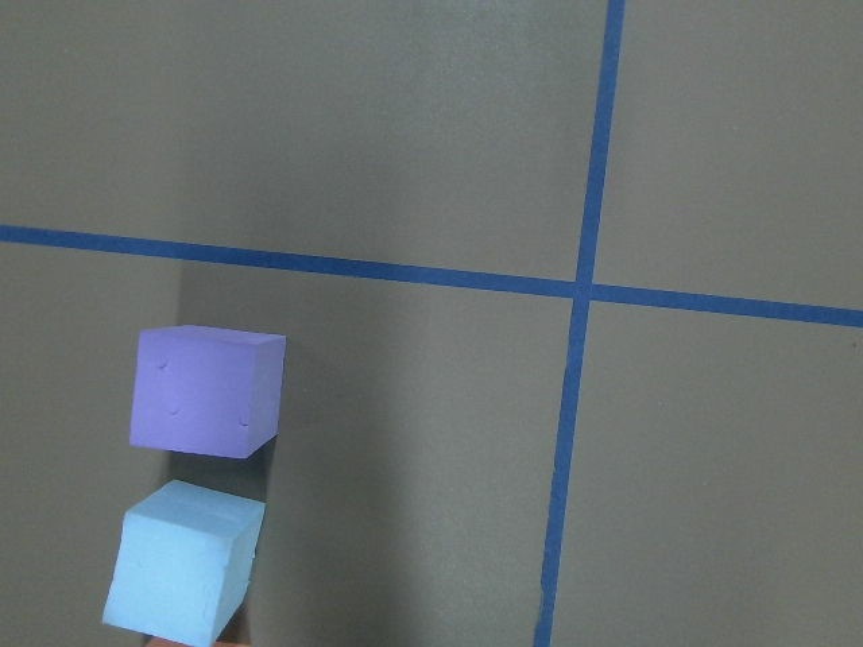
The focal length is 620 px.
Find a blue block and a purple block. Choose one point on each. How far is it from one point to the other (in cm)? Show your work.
Blue block: at (190, 538), depth ≈ 31.9 cm
Purple block: at (208, 383), depth ≈ 31.7 cm
Gap in the image plane ≈ 8.0 cm
Depth gap = 31.9 - 31.7 = 0.2 cm
Straight-line distance = √(gap in the image plane² + depth gap²) = √(8.0² + 0.2²) = 8.0 cm
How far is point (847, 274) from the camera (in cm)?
36.3
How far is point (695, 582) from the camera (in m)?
0.374
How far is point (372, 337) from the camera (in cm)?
37.3
